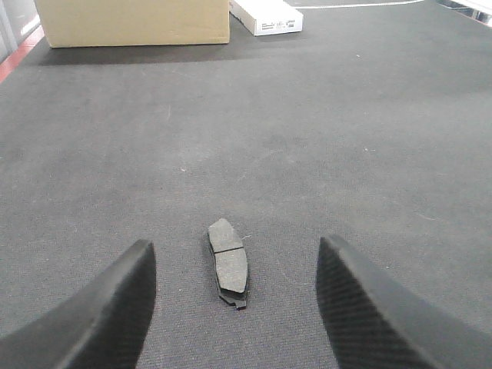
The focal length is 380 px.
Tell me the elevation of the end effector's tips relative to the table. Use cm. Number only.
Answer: 22.3
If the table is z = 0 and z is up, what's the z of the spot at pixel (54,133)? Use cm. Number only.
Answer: 0.0
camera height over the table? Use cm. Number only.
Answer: 31.8
